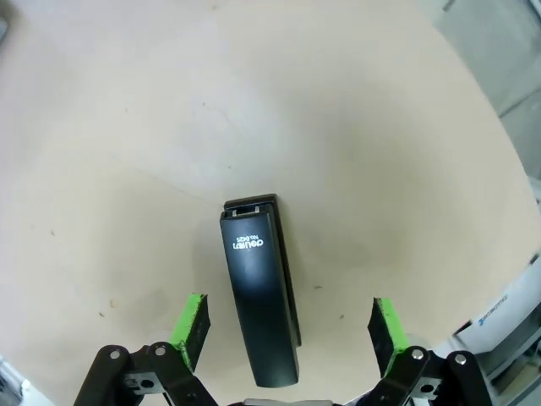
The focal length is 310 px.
Along the camera's viewing axis, the surface at 344,290 is 209 millimeters out.
The camera sees the surface at 188,150 at a depth of 184 millimeters.
The 3D distance between the surface at 259,82 and the slab at 260,288 comes to 119 millimeters.
As the crow flies, the surface at 184,112 to the surface at 338,139 is 96 millimeters.
Measured from the camera, the surface at 345,59 is 165 millimeters away.
The camera is separated from the surface at 290,364 by 169 millimeters.
In this image, the depth of the slab at 260,288 is roughly 162 millimeters.
